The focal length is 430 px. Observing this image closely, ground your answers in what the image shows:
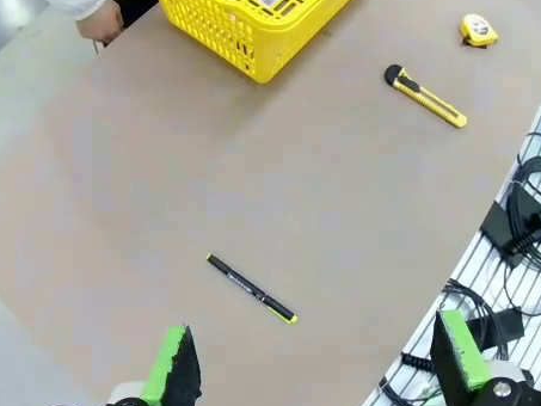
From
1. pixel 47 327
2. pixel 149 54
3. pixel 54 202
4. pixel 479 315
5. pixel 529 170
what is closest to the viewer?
pixel 47 327

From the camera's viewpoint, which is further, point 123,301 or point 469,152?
point 469,152

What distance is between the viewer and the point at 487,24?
650 millimetres

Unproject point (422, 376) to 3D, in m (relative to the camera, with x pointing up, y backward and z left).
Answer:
(-0.287, -0.642, -0.247)

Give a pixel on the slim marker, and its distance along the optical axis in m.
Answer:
(252, 289), 0.520 m

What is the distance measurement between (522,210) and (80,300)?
0.763 metres

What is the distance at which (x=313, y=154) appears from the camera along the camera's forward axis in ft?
1.896

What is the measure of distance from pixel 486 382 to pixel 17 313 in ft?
1.865

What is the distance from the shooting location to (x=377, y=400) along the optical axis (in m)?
0.631

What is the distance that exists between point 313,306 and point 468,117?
376 millimetres

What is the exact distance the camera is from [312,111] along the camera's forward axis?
59.4cm

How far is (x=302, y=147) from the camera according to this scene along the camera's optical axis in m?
0.579

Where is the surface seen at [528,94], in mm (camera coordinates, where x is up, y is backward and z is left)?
(187, -643, -447)

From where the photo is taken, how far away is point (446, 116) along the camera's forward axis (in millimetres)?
604

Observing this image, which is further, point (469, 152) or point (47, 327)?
point (469, 152)

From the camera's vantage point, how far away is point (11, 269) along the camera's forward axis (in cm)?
50.7

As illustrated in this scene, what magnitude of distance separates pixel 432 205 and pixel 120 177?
0.428 metres

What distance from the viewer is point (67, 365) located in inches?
19.07
